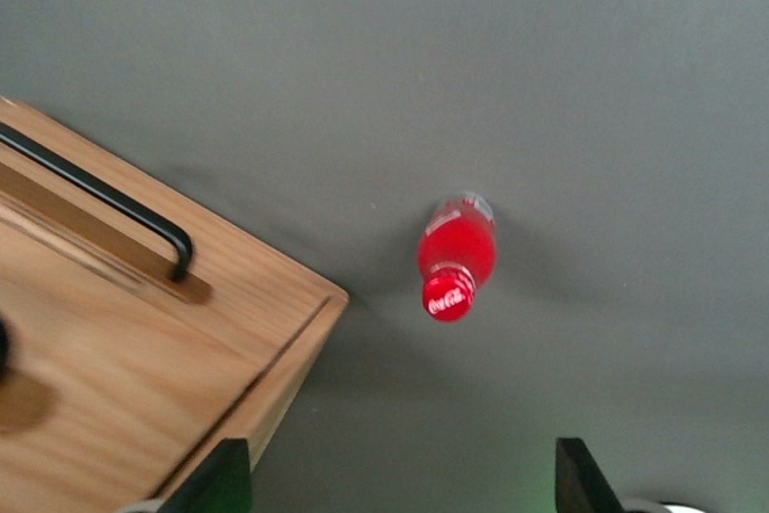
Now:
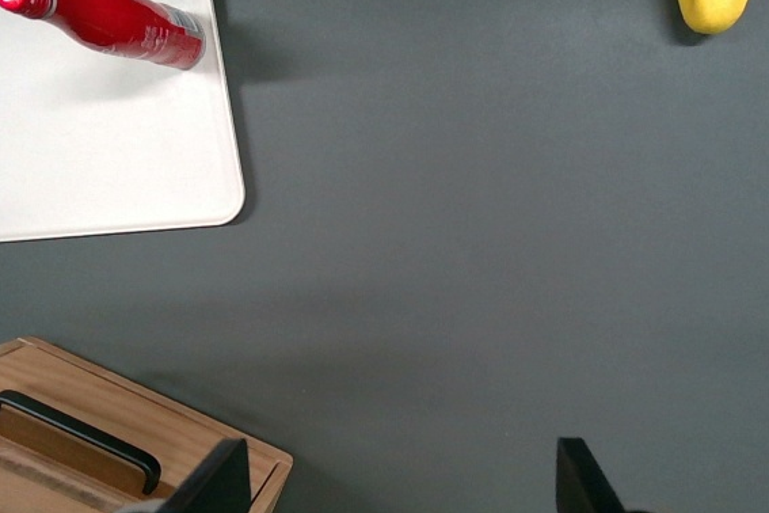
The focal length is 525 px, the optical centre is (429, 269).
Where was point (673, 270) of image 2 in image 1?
out of view
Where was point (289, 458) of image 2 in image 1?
[343, 293]
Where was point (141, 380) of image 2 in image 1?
[162, 176]
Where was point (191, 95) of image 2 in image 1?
out of view
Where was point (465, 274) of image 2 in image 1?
[613, 62]
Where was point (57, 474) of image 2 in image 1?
[54, 233]
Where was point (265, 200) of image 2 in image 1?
out of view
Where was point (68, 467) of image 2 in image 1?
[69, 230]
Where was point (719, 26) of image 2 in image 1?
out of view
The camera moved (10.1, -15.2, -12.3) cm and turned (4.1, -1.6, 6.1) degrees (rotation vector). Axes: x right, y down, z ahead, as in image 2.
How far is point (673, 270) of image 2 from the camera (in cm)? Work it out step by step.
In image 1: out of view, so can't triangulate
Estimated depth ≈ 51.6 cm
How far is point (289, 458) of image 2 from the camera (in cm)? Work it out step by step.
In image 1: (343, 293)
Lens distortion: small
Without the rotation = (343, 293) rotated by (-4.1, 1.6, -6.1) degrees = (363, 339)
Disparity in y = 339 - 458 = -119 px
Pixels from centre = 339 - 269 = 70 px
Depth = (focal length * move down - pixels from centre * move ahead) / disparity = (525 * (-15.2) - 70 * (-12.3)) / (-119) = (-7980 - (-861)) / (-119) = -7119 / (-119) = 59.8 cm
